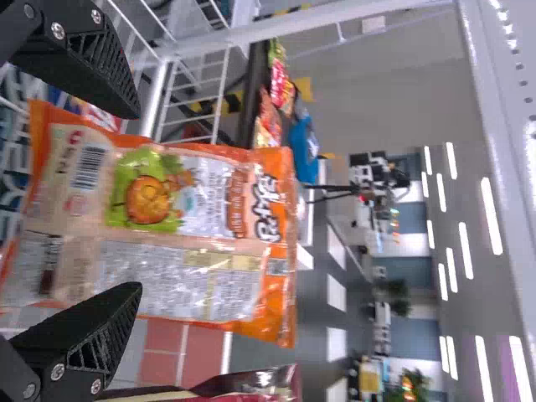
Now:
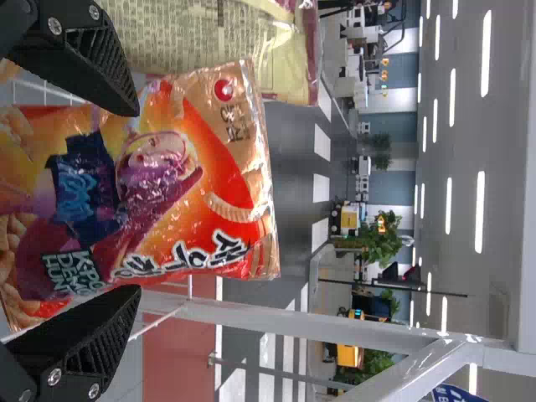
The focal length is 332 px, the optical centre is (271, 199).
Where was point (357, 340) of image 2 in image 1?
out of view
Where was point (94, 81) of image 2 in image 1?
on the gripper
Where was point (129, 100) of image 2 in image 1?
on the gripper
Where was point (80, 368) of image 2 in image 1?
on the gripper
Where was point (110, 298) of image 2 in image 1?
on the gripper
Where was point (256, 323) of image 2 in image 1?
out of view
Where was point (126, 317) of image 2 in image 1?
on the gripper
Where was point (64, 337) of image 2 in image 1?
on the gripper
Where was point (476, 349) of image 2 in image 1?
out of view
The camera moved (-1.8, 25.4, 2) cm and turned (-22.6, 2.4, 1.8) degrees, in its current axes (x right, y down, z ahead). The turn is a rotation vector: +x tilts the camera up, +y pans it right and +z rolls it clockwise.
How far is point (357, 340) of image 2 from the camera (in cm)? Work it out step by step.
In image 1: out of view, so can't triangulate
Depth ≈ 23.8 cm
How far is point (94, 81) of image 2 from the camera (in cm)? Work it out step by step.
In image 1: it moves with the camera, so can't triangulate
Depth ≈ 12.1 cm
